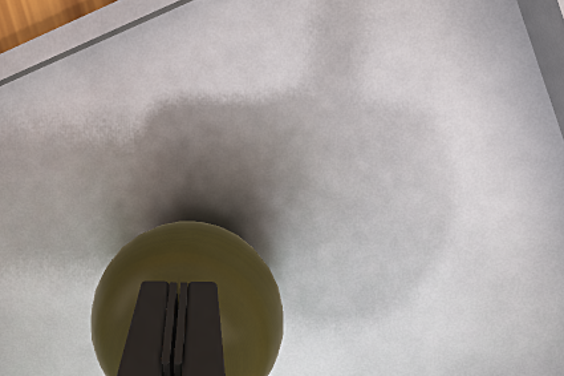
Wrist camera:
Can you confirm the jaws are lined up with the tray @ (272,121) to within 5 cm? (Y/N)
Y

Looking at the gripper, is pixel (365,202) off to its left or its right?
right

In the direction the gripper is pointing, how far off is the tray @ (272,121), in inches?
2.5 in

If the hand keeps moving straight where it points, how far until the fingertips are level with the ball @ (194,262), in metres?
0.015 m

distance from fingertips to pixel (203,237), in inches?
1.0 in

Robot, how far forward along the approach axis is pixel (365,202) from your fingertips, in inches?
2.1 in

